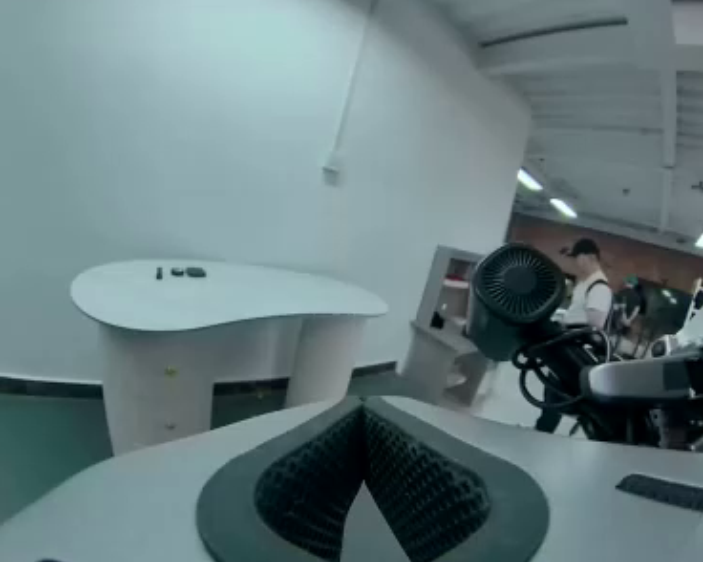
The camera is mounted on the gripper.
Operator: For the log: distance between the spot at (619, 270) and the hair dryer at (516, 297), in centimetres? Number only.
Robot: 589.9
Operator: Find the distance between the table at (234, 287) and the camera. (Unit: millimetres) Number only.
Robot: 1015
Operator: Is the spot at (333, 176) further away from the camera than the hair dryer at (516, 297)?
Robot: Yes
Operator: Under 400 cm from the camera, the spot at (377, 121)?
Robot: Yes
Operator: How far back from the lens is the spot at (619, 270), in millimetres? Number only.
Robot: 3959
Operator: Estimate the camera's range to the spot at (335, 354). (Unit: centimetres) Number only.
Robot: 124.5
